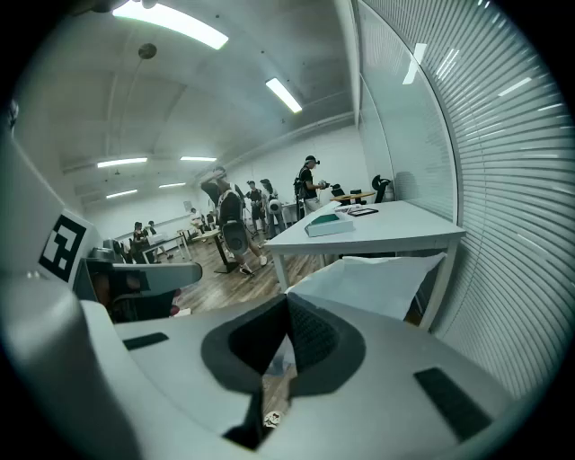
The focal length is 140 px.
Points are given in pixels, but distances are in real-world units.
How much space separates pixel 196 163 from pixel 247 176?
229.6 cm

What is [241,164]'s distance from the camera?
505.2cm

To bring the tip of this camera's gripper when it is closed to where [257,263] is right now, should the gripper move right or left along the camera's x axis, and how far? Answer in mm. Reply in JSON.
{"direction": "left", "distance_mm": 510}

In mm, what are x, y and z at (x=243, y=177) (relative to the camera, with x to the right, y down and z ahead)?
(-1766, -2057, 5167)

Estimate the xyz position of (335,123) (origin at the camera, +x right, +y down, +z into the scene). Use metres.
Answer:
(1.386, -2.978, 3.180)

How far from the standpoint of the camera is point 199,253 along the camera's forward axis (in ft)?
12.549

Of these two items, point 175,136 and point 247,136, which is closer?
point 175,136

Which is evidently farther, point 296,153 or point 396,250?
point 296,153

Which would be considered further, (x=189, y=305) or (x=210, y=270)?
(x=210, y=270)

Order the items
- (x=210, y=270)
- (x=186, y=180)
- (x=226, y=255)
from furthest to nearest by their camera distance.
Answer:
1. (x=186, y=180)
2. (x=226, y=255)
3. (x=210, y=270)

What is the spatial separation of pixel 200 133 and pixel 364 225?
15.528ft

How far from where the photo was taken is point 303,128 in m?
3.177

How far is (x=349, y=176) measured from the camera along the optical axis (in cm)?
344.5

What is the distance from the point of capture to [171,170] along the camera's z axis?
429.6cm

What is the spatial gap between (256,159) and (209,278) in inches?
169.56

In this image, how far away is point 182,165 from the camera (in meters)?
4.412

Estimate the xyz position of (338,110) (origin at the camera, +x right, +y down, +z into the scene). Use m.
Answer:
(1.414, -3.227, 2.915)

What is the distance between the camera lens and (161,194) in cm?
457.6

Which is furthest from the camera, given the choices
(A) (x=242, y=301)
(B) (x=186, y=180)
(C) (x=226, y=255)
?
(B) (x=186, y=180)

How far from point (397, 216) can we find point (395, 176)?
0.851 m

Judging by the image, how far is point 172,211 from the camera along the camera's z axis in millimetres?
5020

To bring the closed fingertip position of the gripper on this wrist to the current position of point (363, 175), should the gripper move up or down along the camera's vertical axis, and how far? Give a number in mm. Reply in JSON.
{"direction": "up", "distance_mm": 1472}

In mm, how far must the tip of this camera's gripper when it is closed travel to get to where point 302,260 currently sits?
2037

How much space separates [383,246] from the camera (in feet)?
1.644

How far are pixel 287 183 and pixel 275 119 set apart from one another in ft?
6.911

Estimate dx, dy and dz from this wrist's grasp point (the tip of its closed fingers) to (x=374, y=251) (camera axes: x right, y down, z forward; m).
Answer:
(0.386, 0.046, 0.420)

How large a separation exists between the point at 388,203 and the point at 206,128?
15.081 ft
